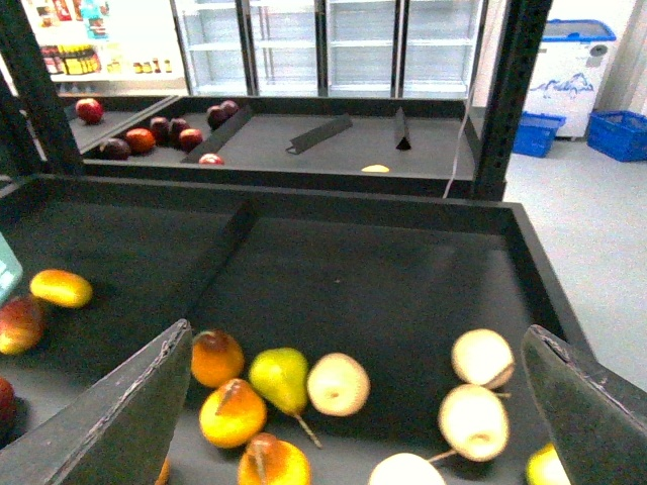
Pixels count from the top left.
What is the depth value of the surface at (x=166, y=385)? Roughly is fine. roughly 0.08 m
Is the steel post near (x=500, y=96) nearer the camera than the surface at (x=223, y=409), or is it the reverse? the surface at (x=223, y=409)
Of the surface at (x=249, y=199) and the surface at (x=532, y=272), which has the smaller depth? the surface at (x=532, y=272)
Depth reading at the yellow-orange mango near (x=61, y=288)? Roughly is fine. roughly 0.67 m
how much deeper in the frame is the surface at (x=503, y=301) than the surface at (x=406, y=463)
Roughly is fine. roughly 0.30 m
